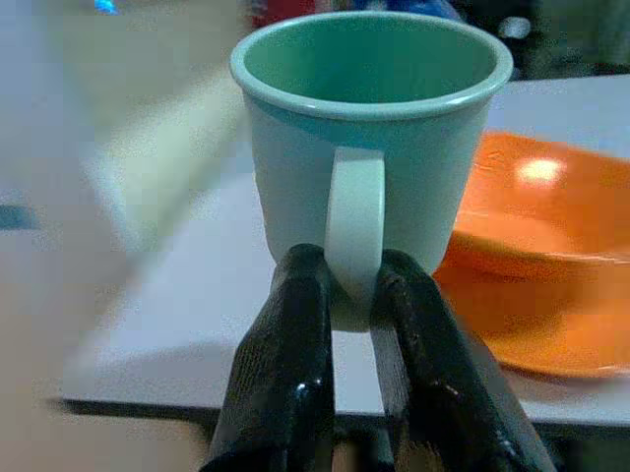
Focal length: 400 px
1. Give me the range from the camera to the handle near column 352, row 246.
approx. 0.084 meters
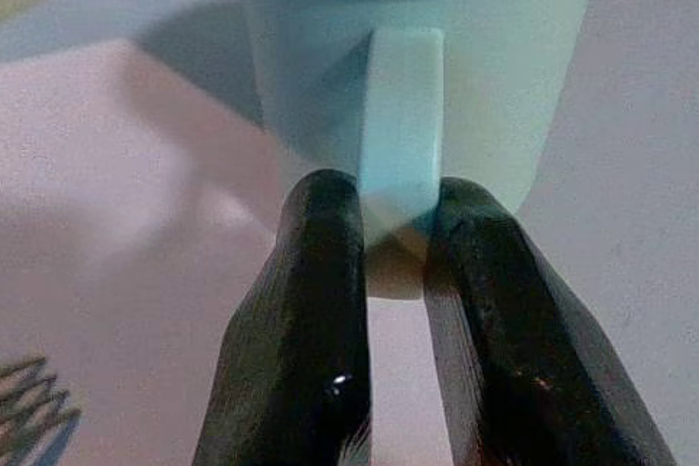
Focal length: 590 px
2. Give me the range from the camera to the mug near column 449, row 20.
approx. 0.100 meters
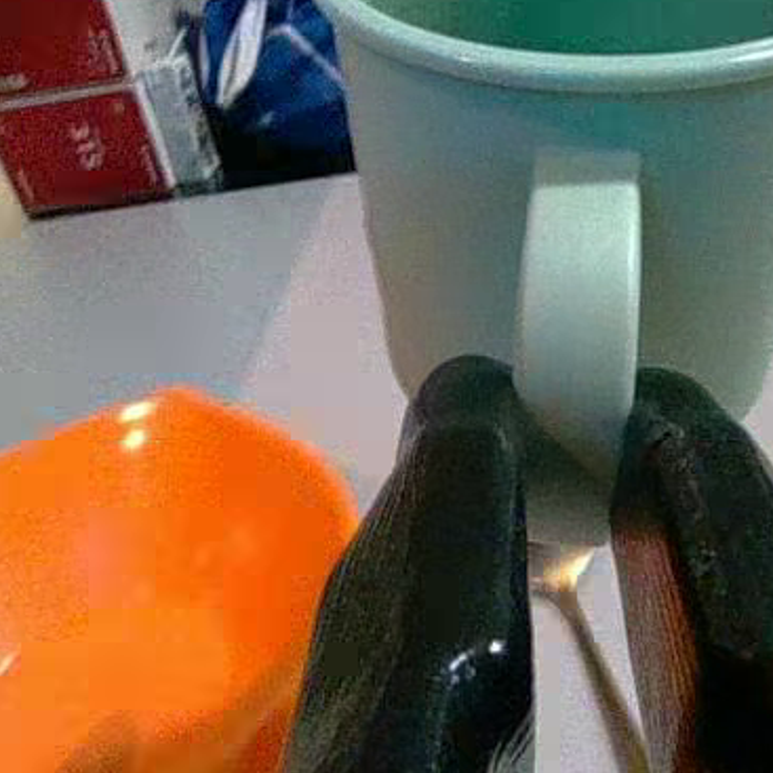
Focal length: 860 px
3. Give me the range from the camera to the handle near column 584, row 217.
approx. 0.087 meters
